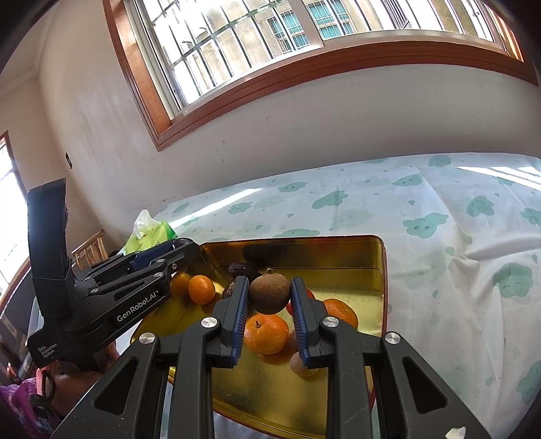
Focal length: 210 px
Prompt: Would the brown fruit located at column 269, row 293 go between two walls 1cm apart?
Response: no

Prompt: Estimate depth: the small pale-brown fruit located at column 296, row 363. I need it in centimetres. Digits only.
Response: 14

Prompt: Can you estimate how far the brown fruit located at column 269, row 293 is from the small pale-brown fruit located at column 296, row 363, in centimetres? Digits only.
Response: 8

